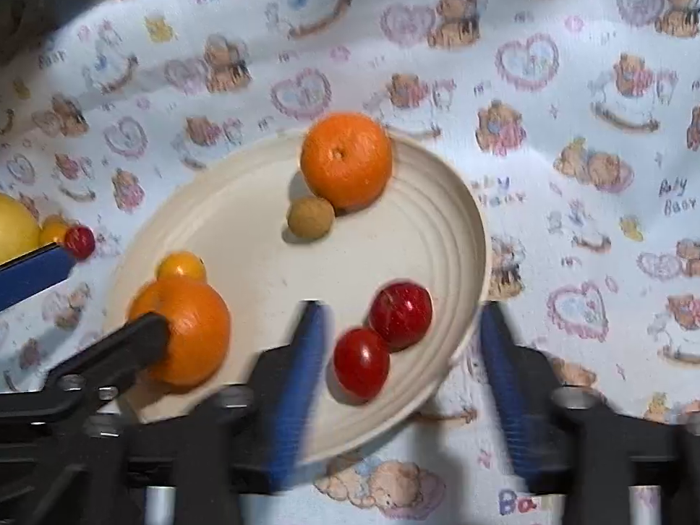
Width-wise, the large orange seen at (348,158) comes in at 5.0 centimeters.
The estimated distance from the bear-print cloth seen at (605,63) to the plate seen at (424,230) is 13.6 centimeters.
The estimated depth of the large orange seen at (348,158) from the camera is 22.1 centimeters.
